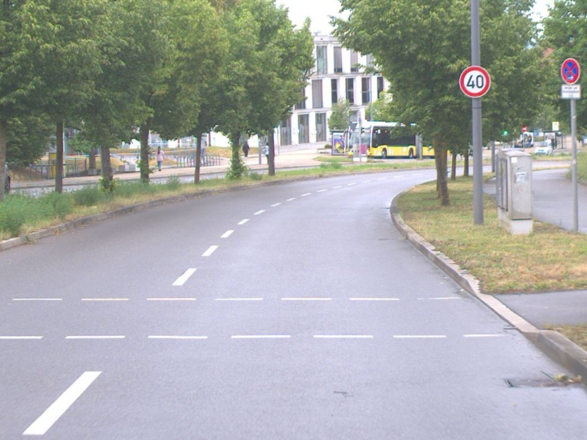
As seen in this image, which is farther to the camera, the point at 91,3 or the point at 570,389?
the point at 91,3

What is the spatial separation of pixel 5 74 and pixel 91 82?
2061 mm

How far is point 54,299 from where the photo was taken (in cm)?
1999

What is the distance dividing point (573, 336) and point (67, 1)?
944 inches

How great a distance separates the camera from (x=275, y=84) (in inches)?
2839

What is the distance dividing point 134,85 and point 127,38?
24.2 feet

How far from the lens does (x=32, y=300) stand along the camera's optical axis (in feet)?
65.6

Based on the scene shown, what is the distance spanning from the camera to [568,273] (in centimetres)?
2135

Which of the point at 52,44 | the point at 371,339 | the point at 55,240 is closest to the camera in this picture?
the point at 371,339

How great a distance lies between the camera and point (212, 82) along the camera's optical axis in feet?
196

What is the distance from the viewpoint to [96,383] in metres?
13.0

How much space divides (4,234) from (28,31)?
7423 mm

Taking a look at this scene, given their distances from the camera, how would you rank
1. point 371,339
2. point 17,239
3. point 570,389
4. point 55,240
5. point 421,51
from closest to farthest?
point 570,389, point 371,339, point 17,239, point 55,240, point 421,51

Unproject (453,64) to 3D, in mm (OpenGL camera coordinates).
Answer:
(3750, 3623, -44301)

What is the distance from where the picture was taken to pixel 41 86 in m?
37.1

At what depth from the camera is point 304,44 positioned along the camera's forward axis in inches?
3144

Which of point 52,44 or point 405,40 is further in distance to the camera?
point 405,40

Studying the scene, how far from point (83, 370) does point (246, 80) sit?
5687cm

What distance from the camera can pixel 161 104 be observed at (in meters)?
54.2

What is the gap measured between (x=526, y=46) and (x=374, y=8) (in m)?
3.66

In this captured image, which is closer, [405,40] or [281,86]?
[405,40]

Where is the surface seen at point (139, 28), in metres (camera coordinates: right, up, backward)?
(-3.68, 4.56, -45.31)

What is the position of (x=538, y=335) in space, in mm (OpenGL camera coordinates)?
(2079, -975, -16012)
